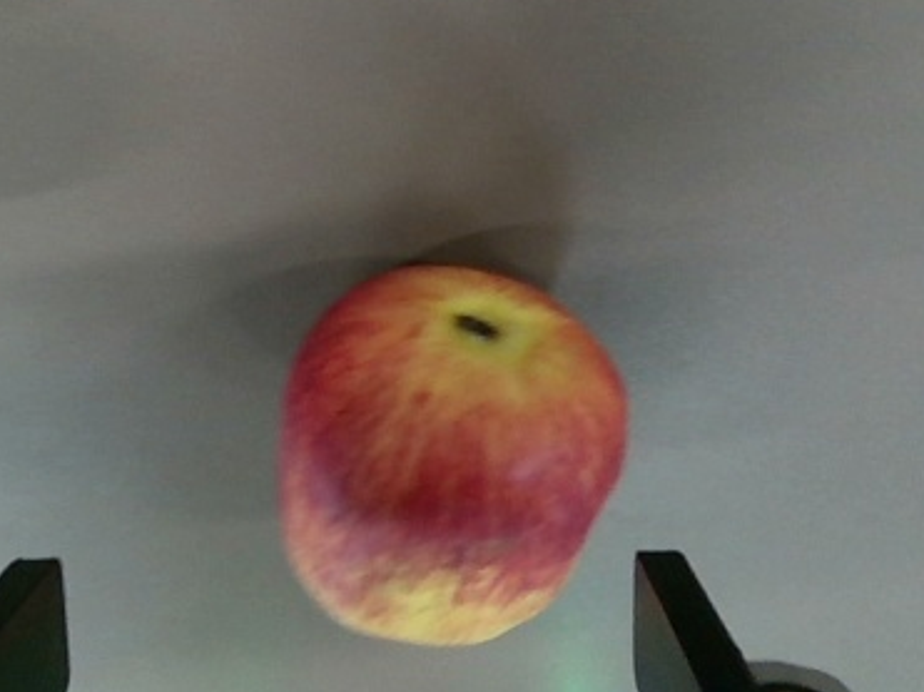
Planning a pinch grasp on the apple seen at (454, 414): how wide is it? 6.4 cm
Looking at this photo, what's the depth of the apple seen at (454, 414)? 16.7 cm
